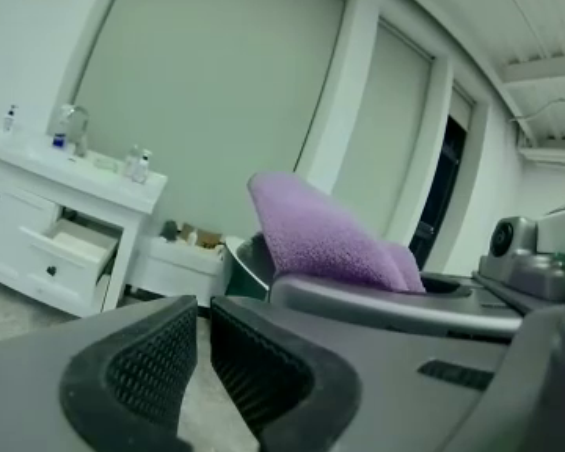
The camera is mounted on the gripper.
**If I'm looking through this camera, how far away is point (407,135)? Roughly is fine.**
77 inches.

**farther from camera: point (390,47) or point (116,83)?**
Point (390,47).

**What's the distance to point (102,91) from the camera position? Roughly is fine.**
38 inches.

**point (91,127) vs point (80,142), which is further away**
Point (91,127).

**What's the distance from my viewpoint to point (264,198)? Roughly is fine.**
5 inches.

